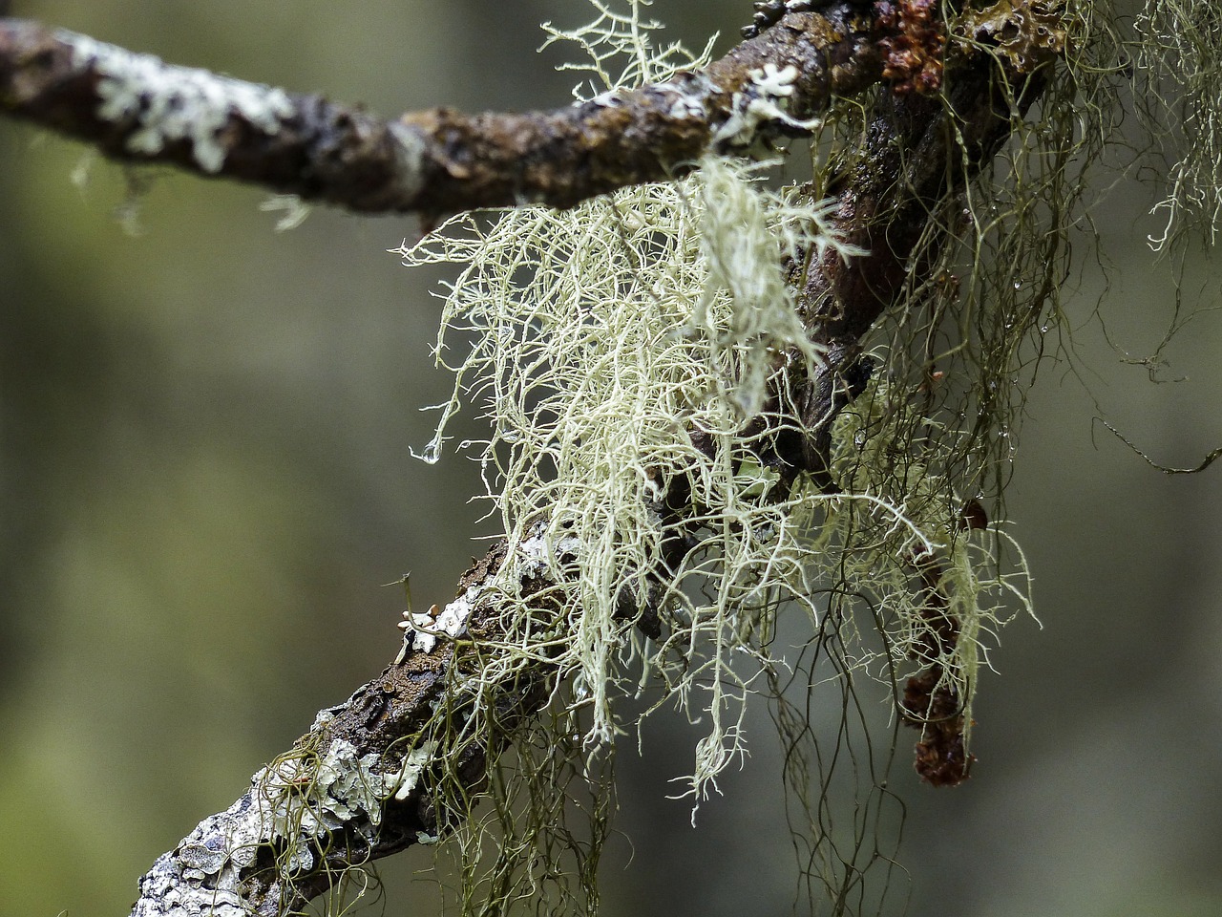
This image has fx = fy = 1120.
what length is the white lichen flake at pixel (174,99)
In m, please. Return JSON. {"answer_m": 0.026}
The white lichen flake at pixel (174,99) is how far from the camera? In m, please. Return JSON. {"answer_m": 0.121}
